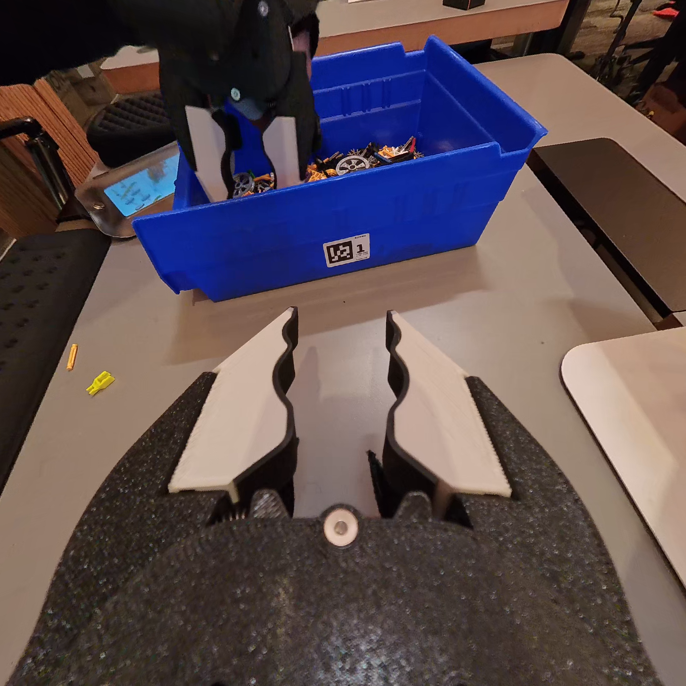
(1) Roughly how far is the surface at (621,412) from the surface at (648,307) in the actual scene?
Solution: Approx. 12.0 centimeters
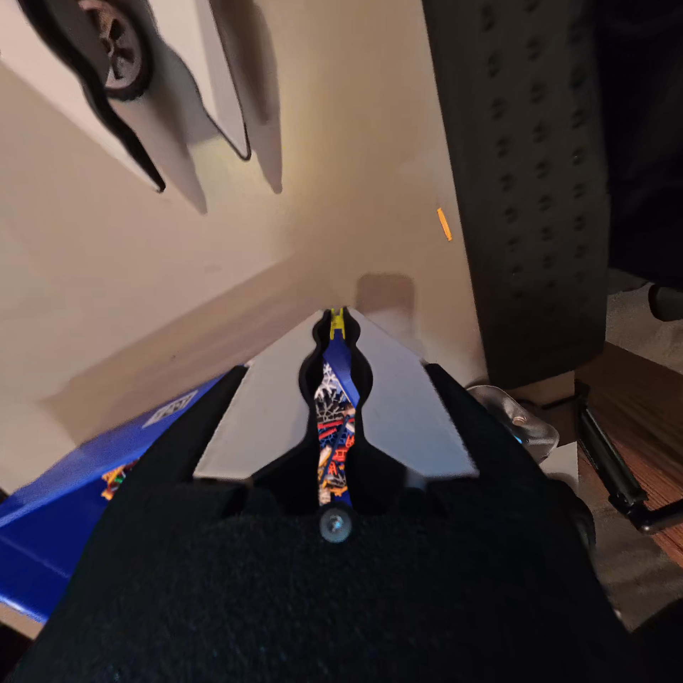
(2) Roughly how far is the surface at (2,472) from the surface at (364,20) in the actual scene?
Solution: Approx. 48.8 centimeters
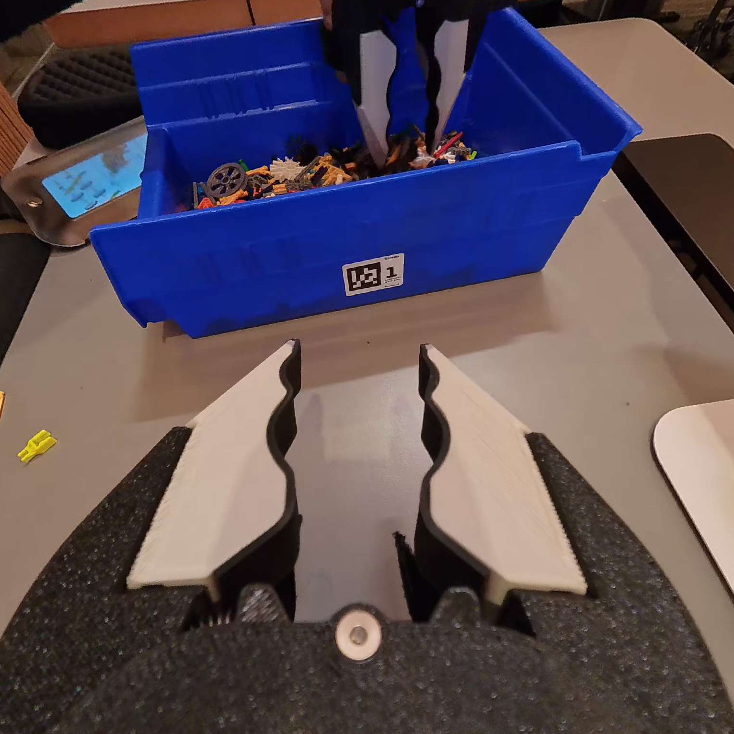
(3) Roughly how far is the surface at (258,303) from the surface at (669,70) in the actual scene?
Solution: Approx. 53.7 centimeters
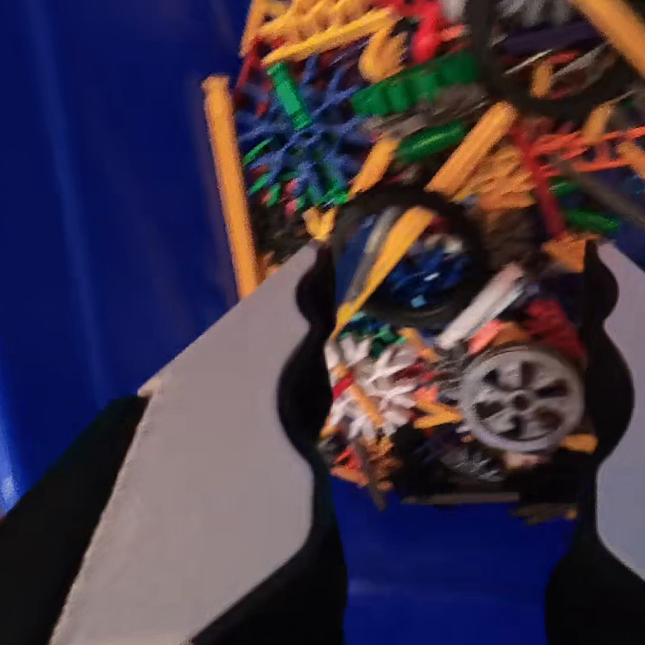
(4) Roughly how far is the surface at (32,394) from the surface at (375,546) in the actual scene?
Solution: Approx. 11.7 centimeters
